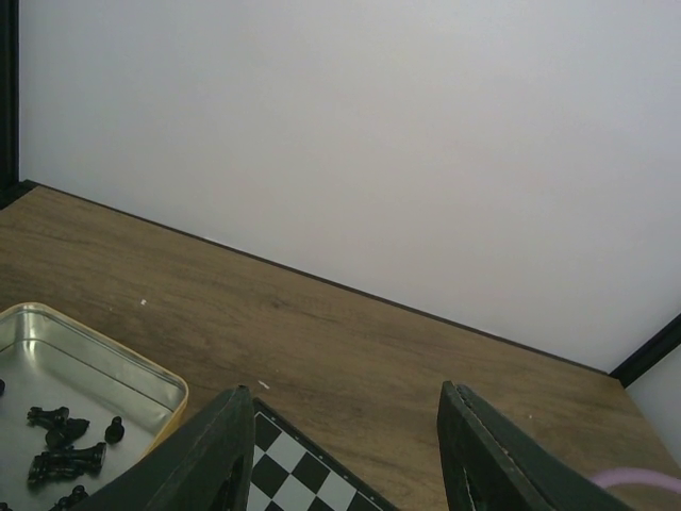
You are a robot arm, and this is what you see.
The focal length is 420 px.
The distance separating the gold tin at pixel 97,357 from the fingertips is 39.8 centimetres.
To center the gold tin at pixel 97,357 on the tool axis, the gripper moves 24.3 centimetres to the left and 18.5 centimetres down.
